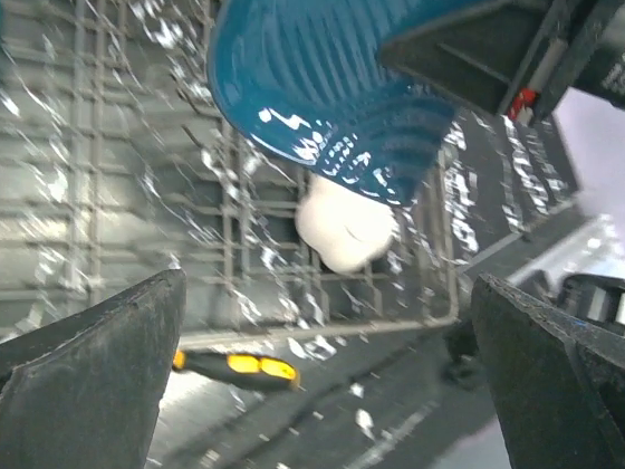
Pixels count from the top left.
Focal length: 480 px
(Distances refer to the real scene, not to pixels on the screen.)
<question>what is distance between the point at (x=294, y=264) and the point at (x=30, y=398)</question>
<answer>37.2 centimeters</answer>
<question>Does the point at (x=357, y=305) sit beyond the 23 centimeters mark from the camera? Return a boolean.</question>
<answer>true</answer>
<question>Answer this for the image: the point at (x=573, y=267) closer to the camera than the point at (x=294, y=264)? Return a boolean.</question>
<answer>false</answer>
<question>Is the point at (x=615, y=220) nearer the camera than the point at (x=390, y=114), or is it the reverse?</question>
<answer>the point at (x=390, y=114)</answer>
<question>farther from camera: the point at (x=416, y=187) or the point at (x=30, y=398)?</question>
<answer>the point at (x=416, y=187)</answer>
<question>Between the point at (x=573, y=267) and the point at (x=416, y=187), what's the distance?</question>
<answer>46.4 centimeters</answer>
<question>Measure the straight-line distance from the point at (x=615, y=220) to the point at (x=357, y=305).</question>
<answer>47.8 centimeters</answer>
